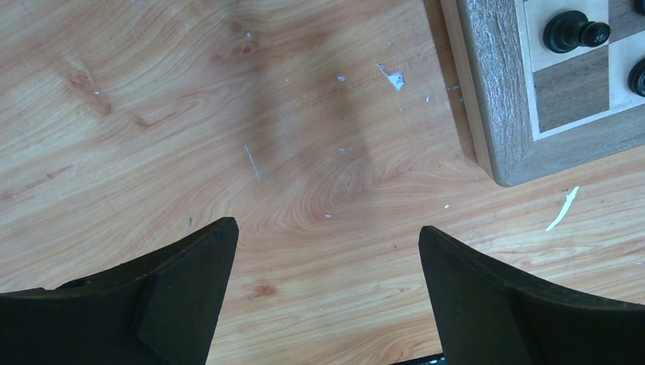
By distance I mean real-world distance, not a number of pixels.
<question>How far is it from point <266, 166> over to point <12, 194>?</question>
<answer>~17.1 cm</answer>
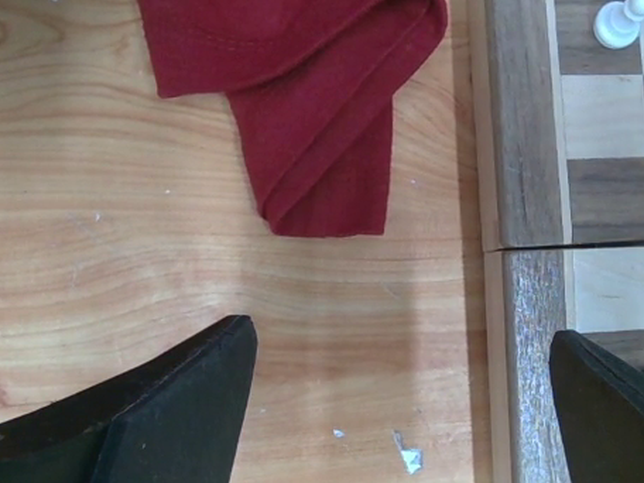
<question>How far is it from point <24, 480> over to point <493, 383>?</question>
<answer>~17.6 cm</answer>
